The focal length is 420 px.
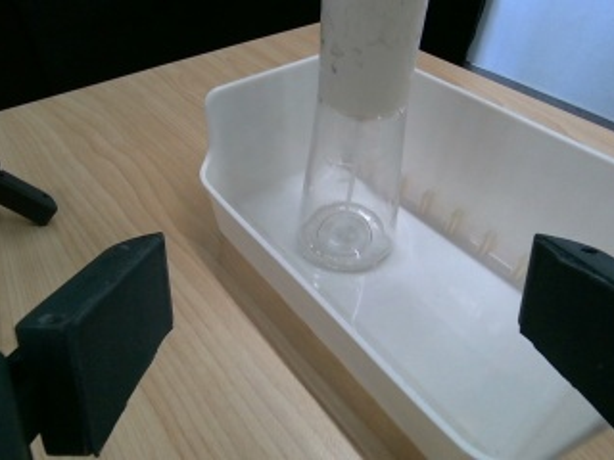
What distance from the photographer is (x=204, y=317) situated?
9.33 inches

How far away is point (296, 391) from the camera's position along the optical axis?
8.11 inches

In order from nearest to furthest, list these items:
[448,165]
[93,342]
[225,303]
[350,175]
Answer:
[93,342], [350,175], [225,303], [448,165]

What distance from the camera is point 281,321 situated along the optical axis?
0.235 m

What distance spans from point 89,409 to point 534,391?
0.212m

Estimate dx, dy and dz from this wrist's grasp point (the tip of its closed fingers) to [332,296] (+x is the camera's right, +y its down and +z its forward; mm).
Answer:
(6, 31, 134)

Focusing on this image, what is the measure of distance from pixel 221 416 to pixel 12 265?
0.175 meters

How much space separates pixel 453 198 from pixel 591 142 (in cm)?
19.7

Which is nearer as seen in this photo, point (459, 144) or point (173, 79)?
point (459, 144)

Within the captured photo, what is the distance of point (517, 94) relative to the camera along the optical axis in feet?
1.431

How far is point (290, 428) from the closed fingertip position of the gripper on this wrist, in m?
0.118

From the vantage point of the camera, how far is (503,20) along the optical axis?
1.585 m

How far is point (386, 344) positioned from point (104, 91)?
38.6 cm

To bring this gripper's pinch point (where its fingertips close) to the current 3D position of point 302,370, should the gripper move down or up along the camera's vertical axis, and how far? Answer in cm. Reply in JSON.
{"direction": "down", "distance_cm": 6.4}

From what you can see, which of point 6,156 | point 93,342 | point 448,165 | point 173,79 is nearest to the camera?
point 93,342

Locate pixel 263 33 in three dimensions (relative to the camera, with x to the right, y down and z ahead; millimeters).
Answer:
(-138, -632, 1336)

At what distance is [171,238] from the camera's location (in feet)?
0.920

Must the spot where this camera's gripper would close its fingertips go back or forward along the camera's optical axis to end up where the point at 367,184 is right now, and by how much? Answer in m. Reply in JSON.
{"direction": "forward", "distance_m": 0.105}

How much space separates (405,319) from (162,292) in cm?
17.3

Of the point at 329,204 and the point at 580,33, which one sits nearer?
the point at 329,204

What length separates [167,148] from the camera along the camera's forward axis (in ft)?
1.169

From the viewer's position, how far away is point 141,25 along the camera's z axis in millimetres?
1095

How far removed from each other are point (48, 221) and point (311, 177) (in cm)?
19.5

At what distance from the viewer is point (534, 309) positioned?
91 millimetres

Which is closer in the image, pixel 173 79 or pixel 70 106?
pixel 70 106

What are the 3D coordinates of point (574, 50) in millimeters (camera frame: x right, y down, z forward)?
(937, -628, 1446)

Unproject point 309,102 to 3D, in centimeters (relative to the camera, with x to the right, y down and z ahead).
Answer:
(0.2, -8.8, 28.9)
